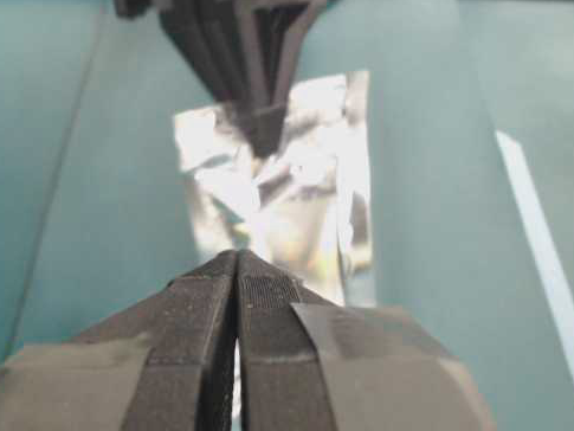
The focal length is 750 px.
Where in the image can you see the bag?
(289, 182)

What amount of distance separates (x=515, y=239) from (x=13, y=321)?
12.10 inches

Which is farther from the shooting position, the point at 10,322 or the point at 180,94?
the point at 180,94

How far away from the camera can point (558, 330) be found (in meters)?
0.430

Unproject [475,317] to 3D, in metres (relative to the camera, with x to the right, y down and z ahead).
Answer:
(0.107, 0.059, 0.434)

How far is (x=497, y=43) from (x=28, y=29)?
0.394 m

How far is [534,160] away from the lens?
0.538 metres

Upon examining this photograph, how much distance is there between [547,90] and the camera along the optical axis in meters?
0.599

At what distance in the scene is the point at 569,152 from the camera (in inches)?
21.54

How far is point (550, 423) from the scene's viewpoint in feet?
1.270

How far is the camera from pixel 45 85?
1.879 feet

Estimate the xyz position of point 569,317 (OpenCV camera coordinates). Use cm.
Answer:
(16.3, 5.9, 43.8)

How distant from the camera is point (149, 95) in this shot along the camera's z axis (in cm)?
57.0

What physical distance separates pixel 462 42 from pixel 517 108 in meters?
0.094

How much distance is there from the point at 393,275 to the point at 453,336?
0.176ft

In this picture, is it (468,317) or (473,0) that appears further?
(473,0)

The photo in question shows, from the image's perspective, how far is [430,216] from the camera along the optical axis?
0.492 m
